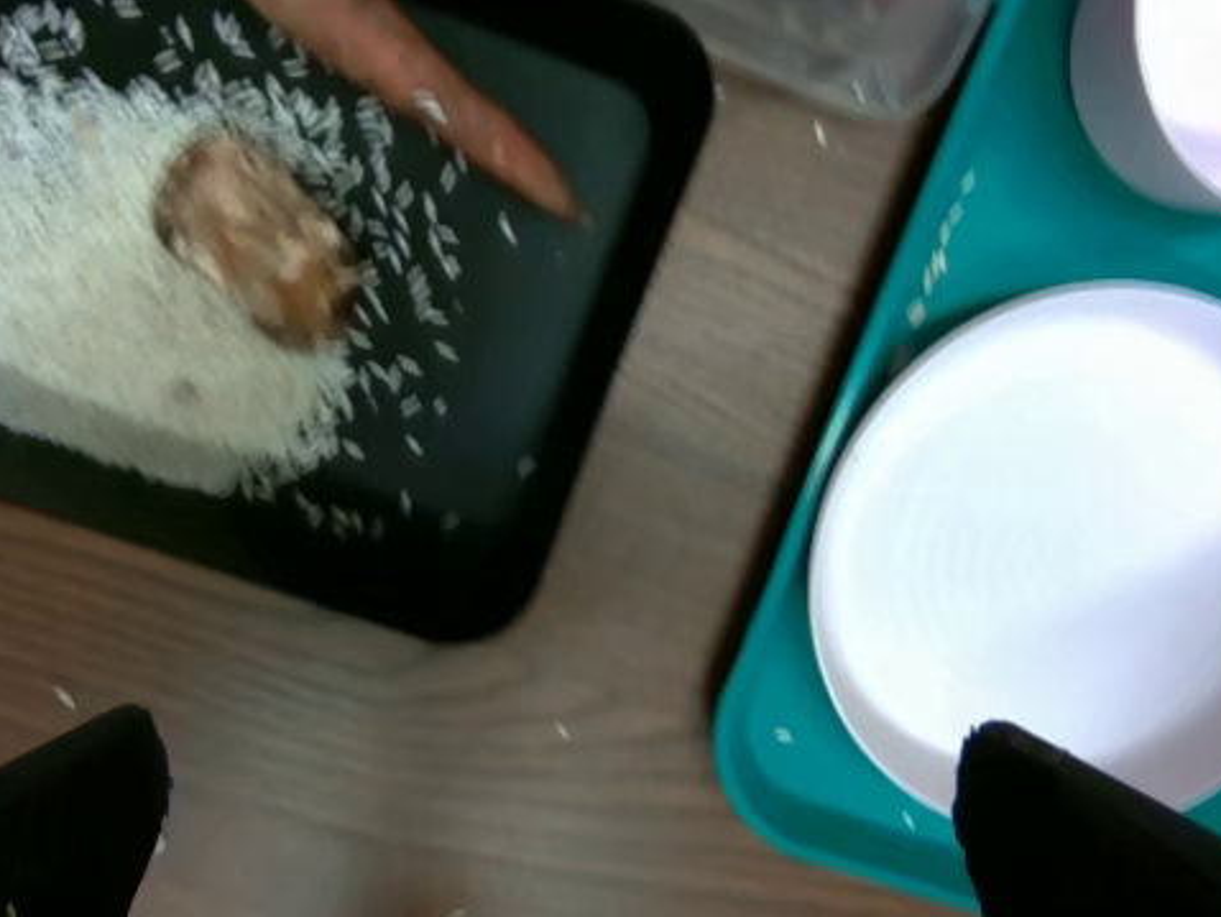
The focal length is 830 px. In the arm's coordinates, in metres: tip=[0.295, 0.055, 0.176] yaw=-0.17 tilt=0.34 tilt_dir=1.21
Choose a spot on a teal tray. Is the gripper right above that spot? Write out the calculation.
Teal tray: pixel (1053, 228)
Where the gripper would land: (522, 495)
Offset right in the image ≈ 0.175 m
Offset up in the image ≈ 0.090 m
Image right, in the arm's axes = (cos(yaw), sin(yaw)) = (cos(-0.17), sin(-0.17)) = (0.986, -0.169)
Image up, in the arm's axes = (-sin(yaw), cos(yaw)) = (0.169, 0.986)
Move = offset right * image right + offset up * image up = 0.175 * (0.986, -0.169) + 0.090 * (0.169, 0.986) = (0.188, 0.059) m
New position = tip + move = (0.295, 0.055) + (0.188, 0.059) = (0.483, 0.114) m
Distance to move = sqrt(0.188^2 + 0.059^2) = 0.197 m
Lined up (within 0.02 m)? 0.197 >= 0.02, so no
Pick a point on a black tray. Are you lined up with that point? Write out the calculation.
Black tray: pixel (593, 65)
Where the gripper would land: (522, 495)
Offset right in the image ≈ 0.021 m
Offset up in the image ≈ 0.134 m
Image right, in the arm's axes = (cos(yaw), sin(yaw)) = (cos(-0.17), sin(-0.17)) = (0.986, -0.169)
Image up, in the arm's axes = (-sin(yaw), cos(yaw)) = (0.169, 0.986)
Move = offset right * image right + offset up * image up = 0.021 * (0.986, -0.169) + 0.134 * (0.169, 0.986) = (0.043, 0.129) m
New position = tip + move = (0.295, 0.055) + (0.043, 0.129) = (0.338, 0.184) m
Distance to move = sqrt(0.043^2 + 0.129^2) = 0.136 m
Lined up (within 0.02 m)? 0.136 >= 0.02, so no
